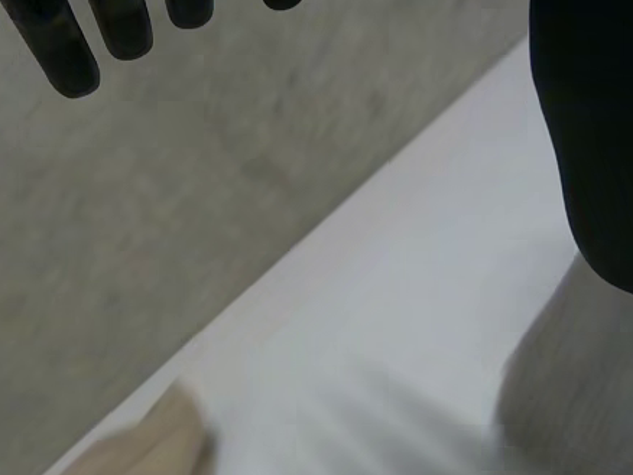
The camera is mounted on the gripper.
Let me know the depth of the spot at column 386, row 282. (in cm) 48.3 centimetres
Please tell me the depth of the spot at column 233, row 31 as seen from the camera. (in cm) 68.2 centimetres
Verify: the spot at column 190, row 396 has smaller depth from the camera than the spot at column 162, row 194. yes
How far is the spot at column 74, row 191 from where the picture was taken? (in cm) 63.0 centimetres
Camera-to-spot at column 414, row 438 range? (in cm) 31.8 centimetres
